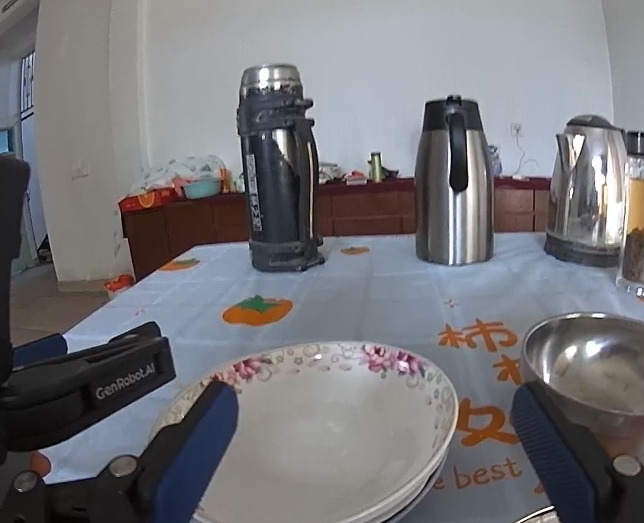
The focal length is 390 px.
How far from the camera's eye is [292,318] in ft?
1.439

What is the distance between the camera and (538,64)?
6.911 ft

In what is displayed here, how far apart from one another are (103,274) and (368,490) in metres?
3.724

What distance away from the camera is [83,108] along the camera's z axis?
2.868 m

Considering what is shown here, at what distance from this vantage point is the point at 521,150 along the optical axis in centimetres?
227.9

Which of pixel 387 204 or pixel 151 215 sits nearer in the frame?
pixel 387 204

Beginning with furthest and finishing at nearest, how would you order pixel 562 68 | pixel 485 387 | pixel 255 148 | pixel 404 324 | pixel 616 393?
pixel 562 68 > pixel 255 148 > pixel 404 324 > pixel 485 387 > pixel 616 393

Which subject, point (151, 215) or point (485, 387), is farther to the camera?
point (151, 215)

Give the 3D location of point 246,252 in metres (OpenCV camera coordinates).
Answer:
(-0.152, -0.018, 0.765)

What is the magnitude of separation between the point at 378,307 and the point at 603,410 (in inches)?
12.18

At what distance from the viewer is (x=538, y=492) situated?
0.533 feet

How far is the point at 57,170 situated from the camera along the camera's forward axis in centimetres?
311.0

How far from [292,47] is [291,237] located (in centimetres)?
235.5

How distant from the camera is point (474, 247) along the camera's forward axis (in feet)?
1.840

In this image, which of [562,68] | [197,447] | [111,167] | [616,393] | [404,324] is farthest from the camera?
[111,167]

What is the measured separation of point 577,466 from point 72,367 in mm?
155

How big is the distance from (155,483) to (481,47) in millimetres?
2797

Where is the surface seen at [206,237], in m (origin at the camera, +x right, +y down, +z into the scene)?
(-0.764, -0.160, 2.492)

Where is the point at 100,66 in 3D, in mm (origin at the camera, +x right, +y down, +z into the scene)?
(-2021, -1730, 2726)

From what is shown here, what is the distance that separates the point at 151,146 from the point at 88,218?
3.220 ft

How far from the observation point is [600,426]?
14.6 centimetres

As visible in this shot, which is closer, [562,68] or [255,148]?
[255,148]

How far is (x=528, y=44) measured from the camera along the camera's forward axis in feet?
6.824
